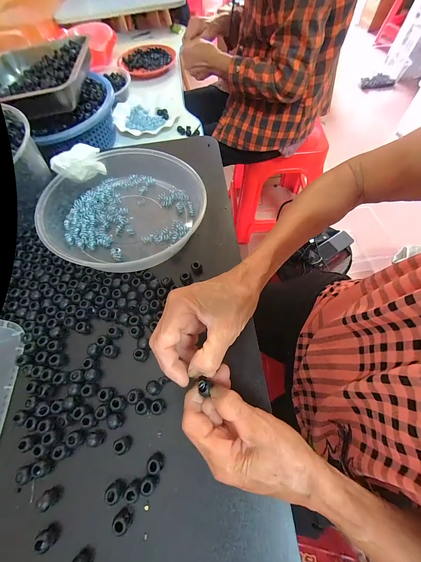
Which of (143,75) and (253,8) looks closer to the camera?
(253,8)

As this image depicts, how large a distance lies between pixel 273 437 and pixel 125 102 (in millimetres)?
867

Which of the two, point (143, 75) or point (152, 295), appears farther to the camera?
point (143, 75)

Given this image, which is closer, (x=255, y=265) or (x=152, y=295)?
(x=255, y=265)

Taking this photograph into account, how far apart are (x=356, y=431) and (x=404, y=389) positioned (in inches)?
3.82

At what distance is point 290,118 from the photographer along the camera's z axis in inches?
26.53

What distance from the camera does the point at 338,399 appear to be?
0.255 m

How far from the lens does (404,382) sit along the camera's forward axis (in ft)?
0.611

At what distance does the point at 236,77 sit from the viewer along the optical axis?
634mm

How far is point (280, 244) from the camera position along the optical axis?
24.3cm

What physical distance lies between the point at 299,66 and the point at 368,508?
0.783 metres

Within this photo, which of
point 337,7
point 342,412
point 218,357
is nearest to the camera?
point 218,357

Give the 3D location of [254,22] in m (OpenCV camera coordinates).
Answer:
(0.115, -0.684, 0.598)

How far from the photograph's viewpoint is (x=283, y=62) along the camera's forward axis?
0.537 metres

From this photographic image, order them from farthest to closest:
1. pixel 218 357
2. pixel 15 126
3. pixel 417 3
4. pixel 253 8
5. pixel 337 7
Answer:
1. pixel 417 3
2. pixel 253 8
3. pixel 337 7
4. pixel 15 126
5. pixel 218 357

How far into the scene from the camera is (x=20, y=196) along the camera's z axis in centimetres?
33.2

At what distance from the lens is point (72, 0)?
0.979 metres

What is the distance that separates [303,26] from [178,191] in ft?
1.578

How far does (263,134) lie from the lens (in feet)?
2.324

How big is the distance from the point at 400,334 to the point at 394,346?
1.3 centimetres

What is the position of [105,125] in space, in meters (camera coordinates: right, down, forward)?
(-0.254, -0.375, 0.546)

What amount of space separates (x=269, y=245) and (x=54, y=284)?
0.291m

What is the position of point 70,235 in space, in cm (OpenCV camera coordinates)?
(-20.3, -6.6, 32.7)
